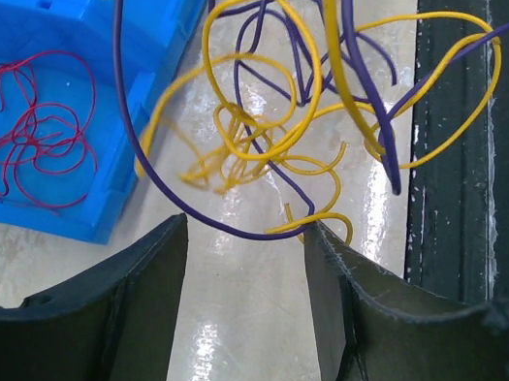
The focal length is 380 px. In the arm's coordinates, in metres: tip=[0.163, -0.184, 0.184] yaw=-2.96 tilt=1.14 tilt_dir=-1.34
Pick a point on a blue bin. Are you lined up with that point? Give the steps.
Blue bin: pixel (5, 6)
Spot straight below the gripper: (275, 255)
Gap right in the image ≈ -0.184 m
Gap up in the image ≈ 0.168 m
Image right, in the arm's axes = (cos(yaw), sin(yaw)) = (cos(-2.96), sin(-2.96)) = (-0.984, -0.181)
Image up, in the arm's axes = (-sin(yaw), cos(yaw)) = (0.181, -0.984)
Move = gap right × image right + gap up × image up = -0.184 × (-0.984, -0.181) + 0.168 × (0.181, -0.984) = (0.211, -0.132) m
Target = tip + move = (0.163, -0.184) + (0.211, -0.132) = (0.374, -0.316) m
Length of the move = √(0.211² + (-0.132)²) = 0.249 m
Lined up (within 0.02 m)? 0.249 ≥ 0.02, so no
